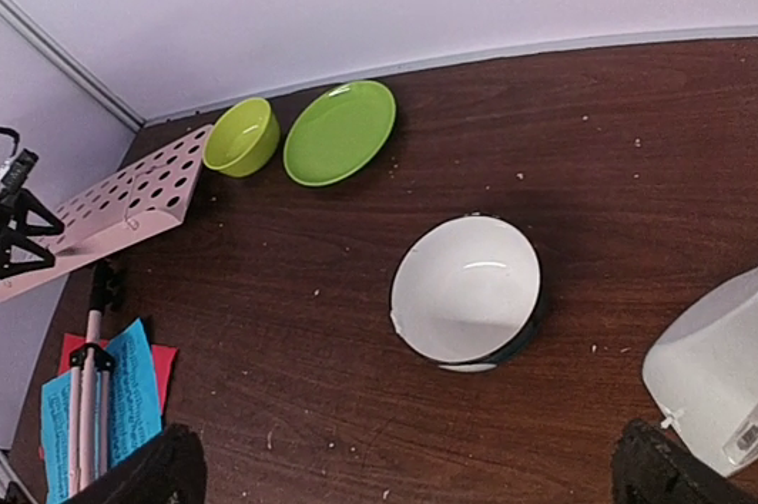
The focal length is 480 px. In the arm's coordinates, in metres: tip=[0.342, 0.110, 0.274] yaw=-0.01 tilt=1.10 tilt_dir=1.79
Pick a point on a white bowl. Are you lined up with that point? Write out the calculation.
White bowl: at (466, 286)
Spot straight below the gripper: (564, 481)
Error right in the image ≈ -0.054 m
Error up in the image ≈ 0.159 m
Image right, in the arm's axes = (cos(yaw), sin(yaw)) = (cos(-0.01), sin(-0.01)) = (1.000, -0.010)
Image up, in the arm's axes = (-sin(yaw), cos(yaw)) = (0.010, 1.000)
Move = error right × image right + error up × image up = -0.054 × (1.000, -0.010) + 0.159 × (0.010, 1.000) = (-0.052, 0.160) m
Target = tip + move = (0.342, 0.110) + (-0.052, 0.160) = (0.290, 0.270) m
Distance to move = √((-0.052)² + 0.160²) = 0.168 m
Lined up (within 0.02 m)? 0.168 ≥ 0.02, so no
